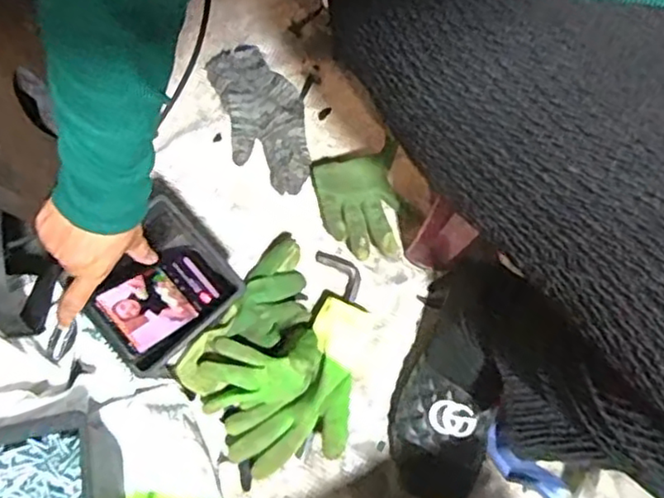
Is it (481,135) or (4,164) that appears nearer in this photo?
(481,135)

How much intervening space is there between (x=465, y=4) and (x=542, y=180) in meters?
0.10

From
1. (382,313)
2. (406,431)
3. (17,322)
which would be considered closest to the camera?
(17,322)

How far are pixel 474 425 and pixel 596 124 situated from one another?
41.6cm

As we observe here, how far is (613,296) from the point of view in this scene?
1.037 ft

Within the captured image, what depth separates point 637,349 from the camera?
1.020ft

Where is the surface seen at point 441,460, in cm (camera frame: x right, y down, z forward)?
(10.7, 20.5, 66.2)

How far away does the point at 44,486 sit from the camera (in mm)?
547

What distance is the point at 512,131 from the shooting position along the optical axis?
329 millimetres

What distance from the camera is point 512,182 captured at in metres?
0.34

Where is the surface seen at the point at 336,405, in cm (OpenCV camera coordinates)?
(0.4, 15.5, 67.0)

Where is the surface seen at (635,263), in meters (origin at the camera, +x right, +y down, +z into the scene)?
(0.138, 0.006, 0.302)

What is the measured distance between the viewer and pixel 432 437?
665 millimetres

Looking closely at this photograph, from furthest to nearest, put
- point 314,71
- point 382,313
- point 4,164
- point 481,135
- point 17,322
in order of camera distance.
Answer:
point 314,71 → point 382,313 → point 17,322 → point 4,164 → point 481,135

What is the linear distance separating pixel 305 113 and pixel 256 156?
8.2 cm

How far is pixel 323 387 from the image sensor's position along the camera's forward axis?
68.2 centimetres

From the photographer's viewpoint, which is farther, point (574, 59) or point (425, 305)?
point (425, 305)

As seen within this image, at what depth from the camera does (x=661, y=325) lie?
0.975 ft

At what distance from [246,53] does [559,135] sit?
547mm

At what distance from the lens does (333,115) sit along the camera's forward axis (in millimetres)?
806

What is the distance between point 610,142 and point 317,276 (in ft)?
1.59

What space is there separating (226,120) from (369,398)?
368 millimetres

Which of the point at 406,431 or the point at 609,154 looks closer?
the point at 609,154
